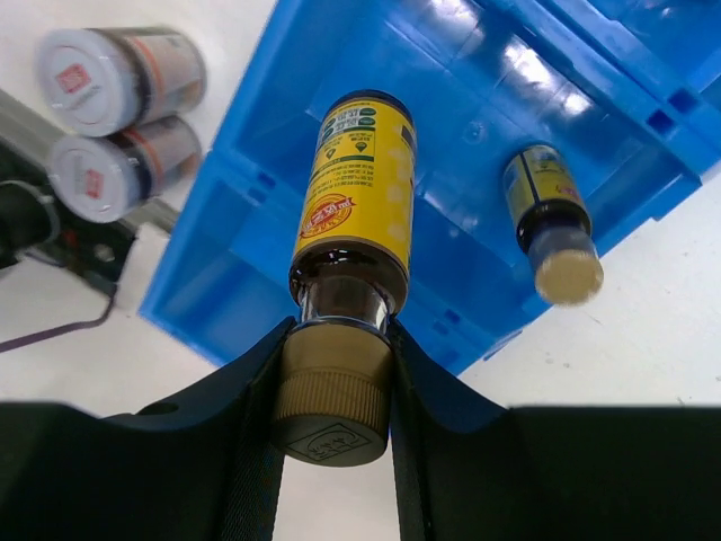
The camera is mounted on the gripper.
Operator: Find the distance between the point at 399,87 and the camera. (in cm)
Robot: Around 30.9 centimeters
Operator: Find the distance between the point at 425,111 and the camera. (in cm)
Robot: Around 31.3 centimeters
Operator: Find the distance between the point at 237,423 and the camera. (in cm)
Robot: Around 7.8 centimeters
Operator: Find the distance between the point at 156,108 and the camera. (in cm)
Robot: Around 30.0 centimeters
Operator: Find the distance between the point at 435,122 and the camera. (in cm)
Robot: Around 31.5 centimeters
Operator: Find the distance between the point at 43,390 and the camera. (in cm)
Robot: Around 61.8 centimeters
